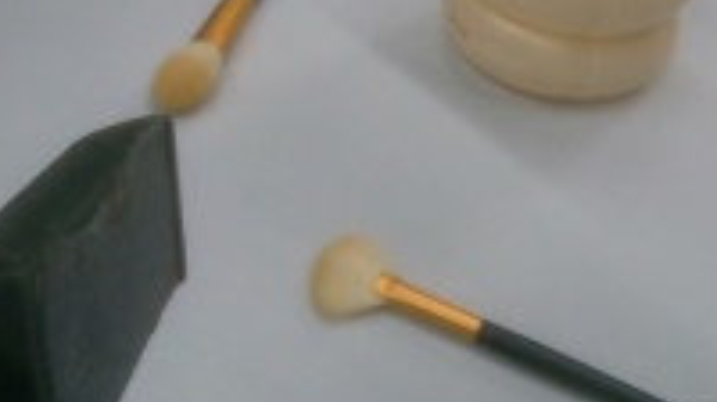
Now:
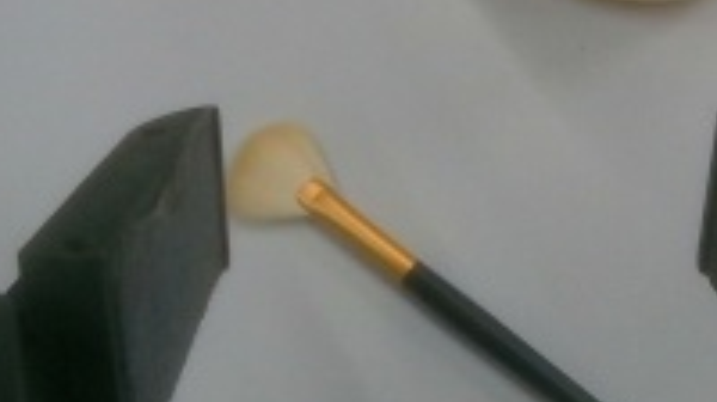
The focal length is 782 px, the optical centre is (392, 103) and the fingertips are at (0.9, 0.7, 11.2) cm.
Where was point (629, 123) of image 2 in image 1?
[620, 189]
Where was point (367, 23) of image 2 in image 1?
[388, 152]
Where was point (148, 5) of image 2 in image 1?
[210, 169]
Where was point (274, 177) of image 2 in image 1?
[349, 278]
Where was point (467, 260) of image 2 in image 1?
[522, 311]
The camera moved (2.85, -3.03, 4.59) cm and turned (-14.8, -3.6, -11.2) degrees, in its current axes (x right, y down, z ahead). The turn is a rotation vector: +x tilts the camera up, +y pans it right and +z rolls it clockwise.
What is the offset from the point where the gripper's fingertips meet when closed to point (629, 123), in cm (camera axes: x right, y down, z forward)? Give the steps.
Match in image 1: (620, 189)
Lens distortion: small
Without the rotation = (620, 189) rotated by (14.8, 3.6, 11.2) degrees = (672, 35)
Parallax in y = 35 − 123 = -88 px
Pixels from centre = 35 − 103 = -68 px
Depth = (focal length × move down − pixels from centre × move ahead) ÷ parallax = (782 × (-3.03) − (-68) × 4.59) ÷ (-88) = (-2369.46 − (-312.12)) ÷ (-88) = -2057.34 ÷ (-88) = 23.4 cm
Right of the camera = (x − centre x) × depth ÷ focal length = (629 − 392) × 23.4 ÷ 782 = 7.1 cm
Down from the camera = (y − centre y) × depth ÷ focal length = (123 − 103) × 23.4 ÷ 782 = 0.6 cm
Offset = (right, down, depth) − fingertips = (7.1, 0.6, 23.4) − (0.9, 0.7, 11.2) = (6.2, -0.1, 12.2) cm
Would closing now pinch that exact spot? no
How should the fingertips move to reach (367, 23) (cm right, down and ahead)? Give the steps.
Match in image 1: (388, 152)
Lens distortion: small
Without the rotation = (388, 152) rotated by (14.8, 3.6, 11.2) degrees = (448, -48)
Parallax in x = 448 − 367 = 81 px
Pixels from centre = 448 − 392 = 56 px
Depth = (focal length × move right − pixels from centre × move ahead) ÷ parallax = (782 × 2.85 − 56 × 4.59) ÷ 81 = (2228.7 − 257.04) ÷ 81 = 1971.66 ÷ 81 = 24.3 cm
Right of the camera = (x − centre x) × depth ÷ focal length = (367 − 392) × 24.3 ÷ 782 = -0.8 cm
Down from the camera = (y − centre y) × depth ÷ focal length = (23 − 103) × 24.3 ÷ 782 = -2.5 cm
Offset = (right, down, depth) − fingertips = (-0.8, -2.5, 24.3) − (0.9, 0.7, 11.2) = (-1.7, -3.2, 13.1) cm
Would closing now pinch that exact spot? no
